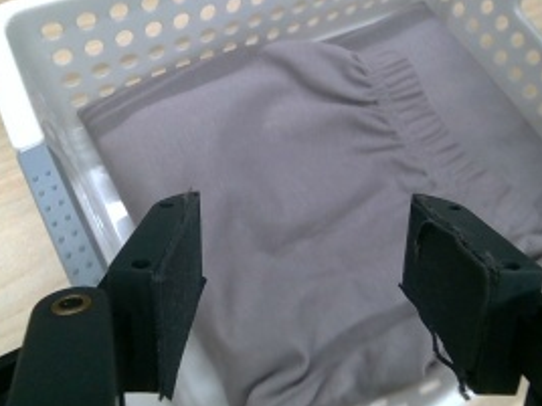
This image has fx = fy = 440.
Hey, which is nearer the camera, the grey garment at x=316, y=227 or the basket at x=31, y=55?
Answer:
basket
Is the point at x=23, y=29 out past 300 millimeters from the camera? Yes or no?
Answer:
no
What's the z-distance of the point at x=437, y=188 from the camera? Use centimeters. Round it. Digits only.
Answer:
24
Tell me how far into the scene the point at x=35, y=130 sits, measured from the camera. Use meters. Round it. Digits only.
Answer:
0.15
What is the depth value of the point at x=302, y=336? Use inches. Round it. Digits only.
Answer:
8
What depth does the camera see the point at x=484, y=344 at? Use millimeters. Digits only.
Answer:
76
